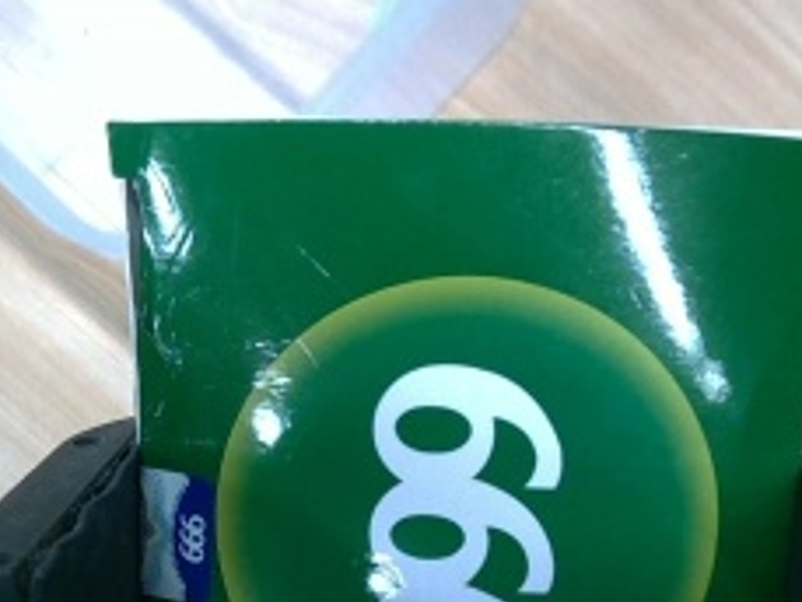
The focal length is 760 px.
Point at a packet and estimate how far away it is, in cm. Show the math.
Location: (478, 313)
Opposite edges: (148, 474), (796, 474)
Span in pixels = 796 - 148 = 648 px
Actual span ~ 7.1 cm
Distance from the camera = focal length * actual span / span in pixels = 760 * 7.1 / 648 = 8.3 cm
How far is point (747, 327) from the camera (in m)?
0.079
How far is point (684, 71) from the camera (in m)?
0.278
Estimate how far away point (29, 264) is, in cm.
27.7
